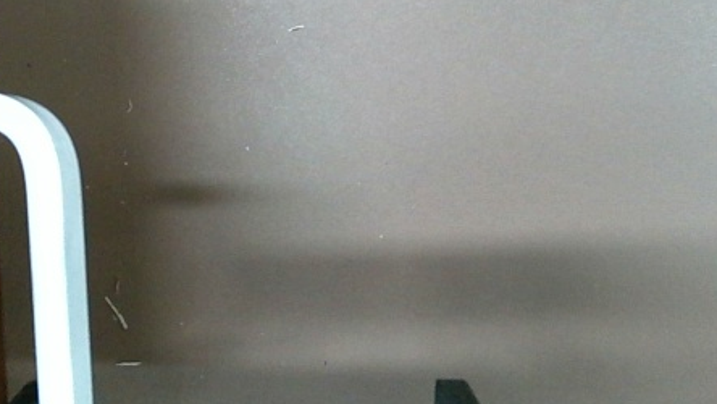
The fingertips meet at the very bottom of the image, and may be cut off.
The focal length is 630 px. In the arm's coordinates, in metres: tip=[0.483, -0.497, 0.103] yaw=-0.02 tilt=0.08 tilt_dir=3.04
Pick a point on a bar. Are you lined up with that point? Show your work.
Bar: at (60, 298)
Spot straight below the gripper: (286, 280)
Error right in the picture ≈ -0.035 m
Error up in the picture ≈ 0.036 m (measured in the arm's xy plane; from this camera angle, the point appears below the landing spot)
Picture right, in the arm's axes = (cos(yaw), sin(yaw)) = (cos(-0.02), sin(-0.02)) = (1.000, -0.020)
Picture up, in the arm's axes = (-sin(yaw), cos(yaw)) = (0.020, 1.000)
Move = error right × picture right + error up × picture up = -0.035 × (1.000, -0.020) + 0.036 × (0.020, 1.000) = (-0.034, 0.037) m
New position = tip + move = (0.483, -0.497) + (-0.034, 0.037) = (0.449, -0.460) m
Distance to move = √((-0.034)² + 0.037²) = 0.050 m
Lined up (within 0.02 m)? 0.050 ≥ 0.02, so no
